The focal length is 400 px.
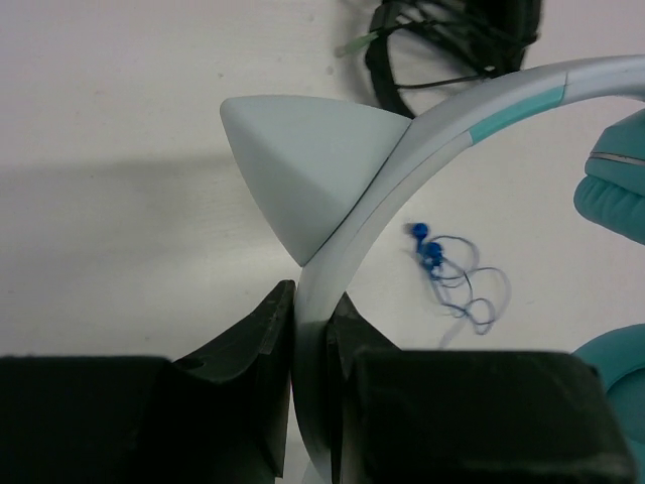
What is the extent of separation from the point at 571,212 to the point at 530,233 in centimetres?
7.2

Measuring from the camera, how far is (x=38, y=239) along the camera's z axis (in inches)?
11.15

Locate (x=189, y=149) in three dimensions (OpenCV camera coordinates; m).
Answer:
(-0.109, -0.078, 0.315)

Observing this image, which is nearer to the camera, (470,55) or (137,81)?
(137,81)

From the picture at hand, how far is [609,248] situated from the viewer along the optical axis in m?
0.511

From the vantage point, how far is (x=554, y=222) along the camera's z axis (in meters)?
0.471

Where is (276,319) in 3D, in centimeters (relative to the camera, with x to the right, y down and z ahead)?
(-1.3, 1.9, 10.7)

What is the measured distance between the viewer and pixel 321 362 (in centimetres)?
10.6

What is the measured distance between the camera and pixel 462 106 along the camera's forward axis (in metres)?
0.094

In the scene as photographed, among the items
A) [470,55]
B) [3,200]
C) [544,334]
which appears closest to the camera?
[3,200]

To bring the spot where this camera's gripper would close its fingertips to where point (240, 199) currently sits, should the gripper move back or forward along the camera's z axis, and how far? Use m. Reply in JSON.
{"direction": "forward", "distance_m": 0.184}

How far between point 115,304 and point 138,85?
0.556 feet

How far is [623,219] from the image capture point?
0.355ft

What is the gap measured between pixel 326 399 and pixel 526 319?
17.18 inches

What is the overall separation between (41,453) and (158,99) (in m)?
0.322

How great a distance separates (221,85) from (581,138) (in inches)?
16.77

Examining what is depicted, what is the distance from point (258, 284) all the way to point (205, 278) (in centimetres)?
4.6

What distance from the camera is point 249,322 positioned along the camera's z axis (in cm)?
10.4

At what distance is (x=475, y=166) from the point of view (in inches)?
16.57

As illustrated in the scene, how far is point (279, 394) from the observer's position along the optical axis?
0.101 metres

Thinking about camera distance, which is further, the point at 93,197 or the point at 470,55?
the point at 470,55

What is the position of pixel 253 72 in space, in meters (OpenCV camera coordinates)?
(-0.060, -0.147, 0.328)

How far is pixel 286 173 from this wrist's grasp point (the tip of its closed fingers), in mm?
60

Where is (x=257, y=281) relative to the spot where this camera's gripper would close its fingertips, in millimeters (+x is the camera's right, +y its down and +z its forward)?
(-53, 14, 196)

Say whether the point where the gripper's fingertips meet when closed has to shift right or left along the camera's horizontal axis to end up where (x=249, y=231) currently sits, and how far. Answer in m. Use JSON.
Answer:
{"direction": "left", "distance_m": 0.059}

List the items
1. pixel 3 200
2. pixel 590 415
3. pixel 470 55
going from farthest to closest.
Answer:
pixel 470 55 > pixel 3 200 > pixel 590 415

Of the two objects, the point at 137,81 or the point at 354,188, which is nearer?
the point at 354,188
